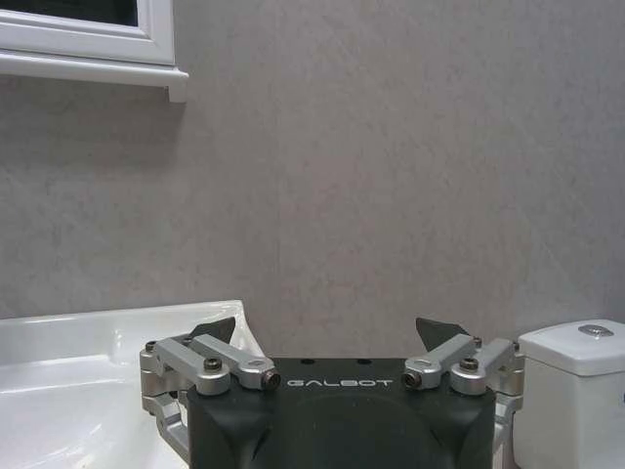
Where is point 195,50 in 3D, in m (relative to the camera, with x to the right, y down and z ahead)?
(-0.198, -0.331, 0.669)

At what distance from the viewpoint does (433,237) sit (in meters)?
0.85

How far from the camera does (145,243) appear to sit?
66.0 cm

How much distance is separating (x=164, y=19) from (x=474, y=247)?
768mm

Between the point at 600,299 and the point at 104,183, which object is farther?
the point at 600,299

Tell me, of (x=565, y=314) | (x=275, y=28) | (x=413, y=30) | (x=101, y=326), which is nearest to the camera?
(x=101, y=326)

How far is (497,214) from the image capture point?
90.5 cm

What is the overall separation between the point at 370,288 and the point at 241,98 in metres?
0.46

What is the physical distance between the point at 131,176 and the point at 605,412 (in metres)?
1.06

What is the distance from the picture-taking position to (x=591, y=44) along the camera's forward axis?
0.97 metres

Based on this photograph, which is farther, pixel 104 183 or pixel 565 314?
pixel 565 314

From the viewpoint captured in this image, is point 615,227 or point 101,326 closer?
point 101,326

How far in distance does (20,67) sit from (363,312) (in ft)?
2.30

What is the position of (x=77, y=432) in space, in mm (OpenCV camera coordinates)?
(-309, 263, 506)

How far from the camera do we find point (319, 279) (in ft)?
2.53

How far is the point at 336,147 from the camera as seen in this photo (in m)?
0.77

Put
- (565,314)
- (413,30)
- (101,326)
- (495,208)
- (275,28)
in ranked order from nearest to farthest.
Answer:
(101,326) → (275,28) → (413,30) → (495,208) → (565,314)

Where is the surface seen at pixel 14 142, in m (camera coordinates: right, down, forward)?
(-0.459, -0.148, 0.589)

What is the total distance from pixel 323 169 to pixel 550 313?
2.345 ft

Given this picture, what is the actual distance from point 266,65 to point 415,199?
0.41m

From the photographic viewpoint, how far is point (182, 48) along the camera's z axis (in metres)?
0.66

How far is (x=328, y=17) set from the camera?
74.4cm

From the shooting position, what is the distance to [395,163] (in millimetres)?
810
